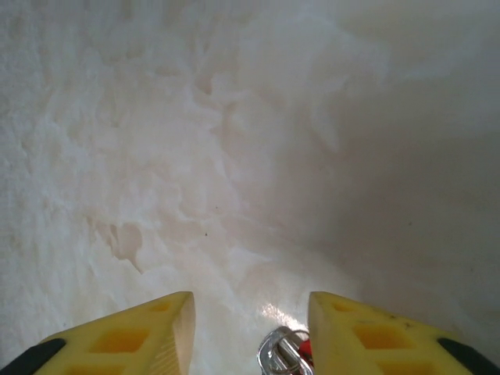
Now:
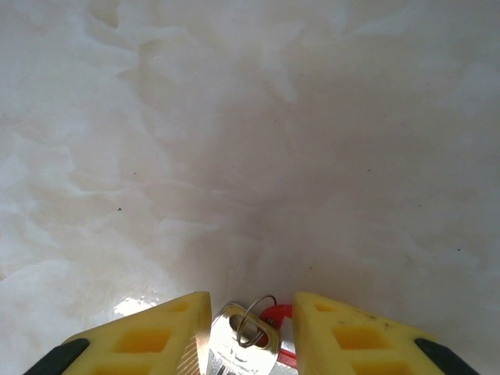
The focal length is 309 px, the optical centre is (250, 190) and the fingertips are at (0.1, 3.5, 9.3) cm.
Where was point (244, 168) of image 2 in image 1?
[293, 208]
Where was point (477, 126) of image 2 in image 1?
out of view
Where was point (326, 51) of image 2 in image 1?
[368, 100]
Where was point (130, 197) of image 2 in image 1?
[213, 225]
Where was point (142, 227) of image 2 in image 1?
[219, 251]
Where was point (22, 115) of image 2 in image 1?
[156, 160]
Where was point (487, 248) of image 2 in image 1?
out of view
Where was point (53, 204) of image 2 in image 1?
[169, 224]
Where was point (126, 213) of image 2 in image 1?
[210, 238]
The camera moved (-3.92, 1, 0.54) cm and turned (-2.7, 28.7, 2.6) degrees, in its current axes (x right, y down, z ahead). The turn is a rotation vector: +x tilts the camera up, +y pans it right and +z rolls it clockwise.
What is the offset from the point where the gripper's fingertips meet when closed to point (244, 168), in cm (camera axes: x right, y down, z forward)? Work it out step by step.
Same point in image 1: (293, 208)
Lens distortion: small
With the camera's turn undone = (293, 208) rotated by (2.7, -28.7, -2.6) degrees = (133, 195)
Shift in x = 133 - 244 = -111 px
Pixels from centre = 133 - 250 = -117 px
Depth = (focal length * move right - pixels from centre * move ahead) / shift = (309 * (-3.92) - (-117) * 0.54) / (-111) = (-1211.28 - (-63.18)) / (-111) = -1148.1 / (-111) = 10.3 cm
Right of the camera = (x - centre x) * depth / focal length = (244 - 250) * 10.3 / 309 = -0.2 cm
Down from the camera = (y - centre y) * depth / focal length = (168 - 190) * 10.3 / 309 = -0.7 cm
From the fingertips = (right, down, depth) - fingertips = (-0.2, -0.7, 10.3) - (0.1, 3.5, 9.3) = (-0.3, -4.2, 1.0) cm
Would closing now pinch that exact spot? no
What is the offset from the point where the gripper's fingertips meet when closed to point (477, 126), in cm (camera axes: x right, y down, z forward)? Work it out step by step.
Same point in image 1: out of view, so can't triangulate
Depth ≈ 9.1 cm
Right of the camera ≈ 6.8 cm
Down from the camera ≈ -1.9 cm
From the fingertips = (right, down, depth) - fingertips = (6.8, -1.9, 9.1) - (0.1, 3.5, 9.3) = (6.7, -5.4, -0.2) cm
Would closing now pinch that exact spot? no
